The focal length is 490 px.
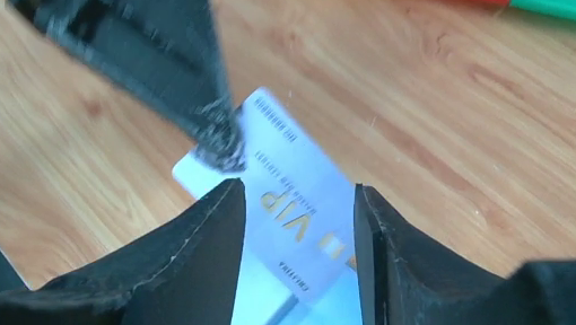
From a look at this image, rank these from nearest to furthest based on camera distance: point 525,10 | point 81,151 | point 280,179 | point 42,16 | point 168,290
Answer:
1. point 168,290
2. point 42,16
3. point 280,179
4. point 81,151
5. point 525,10

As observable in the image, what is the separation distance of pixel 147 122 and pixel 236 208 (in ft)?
0.930

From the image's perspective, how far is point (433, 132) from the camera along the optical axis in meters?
0.378

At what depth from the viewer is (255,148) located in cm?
21.5

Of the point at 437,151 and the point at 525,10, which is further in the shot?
the point at 525,10

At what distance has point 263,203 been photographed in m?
0.216

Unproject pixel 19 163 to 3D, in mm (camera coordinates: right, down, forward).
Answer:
(-210, 0, 391)

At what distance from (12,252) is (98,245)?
0.062 m

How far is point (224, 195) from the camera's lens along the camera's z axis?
0.134 metres

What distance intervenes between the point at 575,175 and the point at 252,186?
0.272 metres

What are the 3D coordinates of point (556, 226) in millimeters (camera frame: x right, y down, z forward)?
(194, 46, 341)

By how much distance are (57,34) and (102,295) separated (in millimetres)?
136

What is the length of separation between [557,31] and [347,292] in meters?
0.299

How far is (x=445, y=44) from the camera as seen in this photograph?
1.350 ft

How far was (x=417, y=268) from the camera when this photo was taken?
0.080 meters

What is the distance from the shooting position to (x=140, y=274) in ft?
0.274

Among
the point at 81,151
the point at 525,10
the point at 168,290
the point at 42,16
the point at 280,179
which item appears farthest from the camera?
the point at 525,10

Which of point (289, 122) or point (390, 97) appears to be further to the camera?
point (390, 97)

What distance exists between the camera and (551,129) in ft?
1.220

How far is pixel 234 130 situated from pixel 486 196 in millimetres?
228

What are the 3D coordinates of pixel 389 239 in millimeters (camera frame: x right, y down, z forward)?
(20, 15, 96)

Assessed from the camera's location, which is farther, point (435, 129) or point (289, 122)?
point (435, 129)

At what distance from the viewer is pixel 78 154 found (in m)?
0.391
